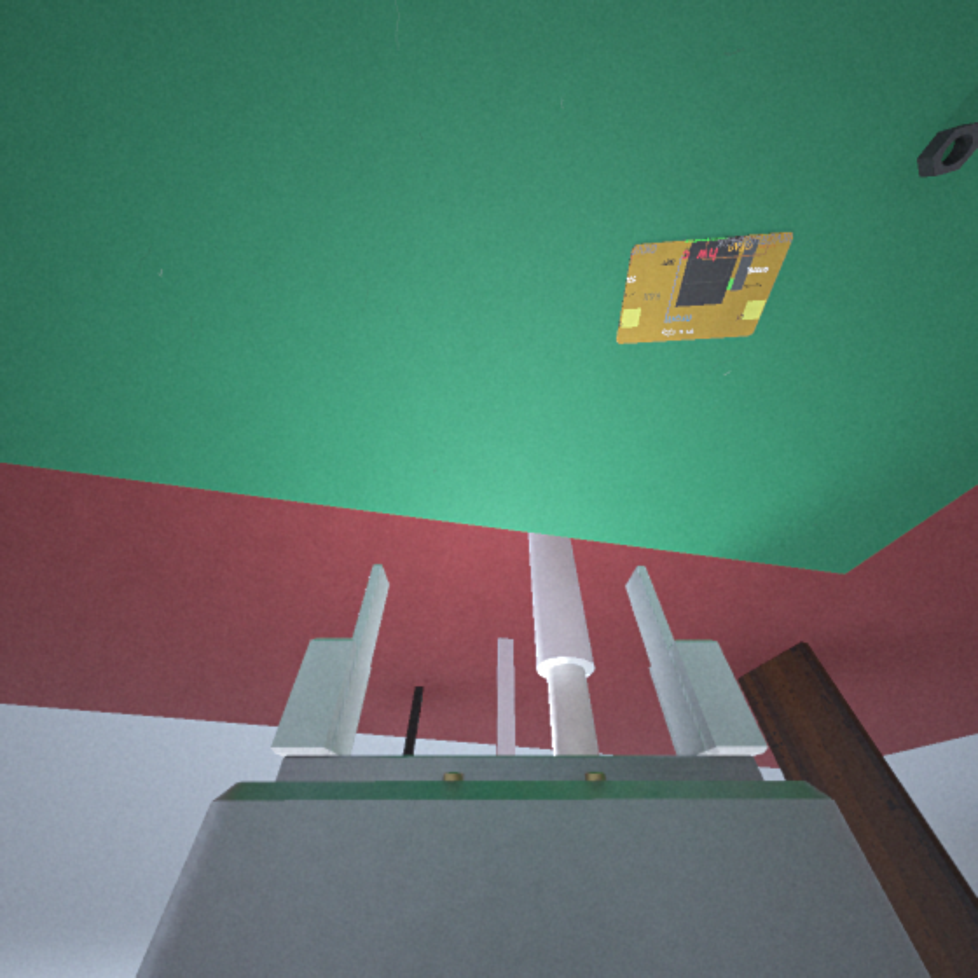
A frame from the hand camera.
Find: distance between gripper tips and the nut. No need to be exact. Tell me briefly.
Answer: approx 29 centimetres
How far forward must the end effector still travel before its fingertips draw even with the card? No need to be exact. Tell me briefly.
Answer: 15 centimetres.
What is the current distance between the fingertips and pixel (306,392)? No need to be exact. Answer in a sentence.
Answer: Pixel (306,392) is 22 centimetres away.
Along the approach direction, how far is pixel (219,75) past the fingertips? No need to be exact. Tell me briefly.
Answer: Around 17 centimetres forward.
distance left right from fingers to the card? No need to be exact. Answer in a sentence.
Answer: I'd say 12 centimetres right.
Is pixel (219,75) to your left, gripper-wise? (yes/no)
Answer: yes
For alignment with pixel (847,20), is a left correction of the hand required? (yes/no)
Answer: no
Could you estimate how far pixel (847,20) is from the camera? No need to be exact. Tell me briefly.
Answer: Around 14 centimetres.
